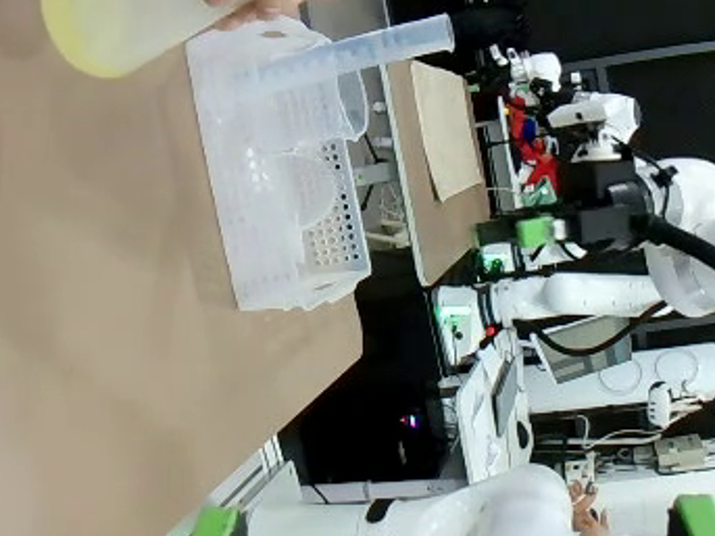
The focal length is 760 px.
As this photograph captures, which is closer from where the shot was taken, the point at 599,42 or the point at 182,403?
the point at 182,403

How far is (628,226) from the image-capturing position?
2.251 feet

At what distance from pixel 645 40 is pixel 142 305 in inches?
176.83

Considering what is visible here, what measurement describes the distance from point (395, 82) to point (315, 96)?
1102mm

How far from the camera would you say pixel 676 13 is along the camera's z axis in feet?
13.932

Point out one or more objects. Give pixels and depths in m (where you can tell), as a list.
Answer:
- pale yellow-green solution [82,7]
- clear measuring cylinder [374,46]
- brown table [7,322]: 0.439 m
- white basket [290,197]

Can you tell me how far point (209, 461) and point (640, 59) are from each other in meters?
4.443

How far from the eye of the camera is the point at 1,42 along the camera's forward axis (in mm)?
460

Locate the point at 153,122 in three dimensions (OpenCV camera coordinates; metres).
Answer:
(-0.179, -0.127, 0.634)

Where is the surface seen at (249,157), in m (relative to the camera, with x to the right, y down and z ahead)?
(-0.104, -0.105, 0.711)

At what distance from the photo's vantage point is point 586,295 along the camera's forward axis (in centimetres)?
183.7

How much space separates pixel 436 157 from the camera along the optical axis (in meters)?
2.105

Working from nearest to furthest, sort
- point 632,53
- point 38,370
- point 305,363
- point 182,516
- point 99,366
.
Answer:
point 38,370 → point 99,366 → point 182,516 → point 305,363 → point 632,53

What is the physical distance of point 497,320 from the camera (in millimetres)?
1962

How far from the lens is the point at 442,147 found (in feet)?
7.191

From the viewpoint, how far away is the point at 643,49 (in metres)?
4.370

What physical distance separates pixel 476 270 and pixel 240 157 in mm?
1889

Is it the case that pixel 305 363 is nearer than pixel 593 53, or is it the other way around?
pixel 305 363
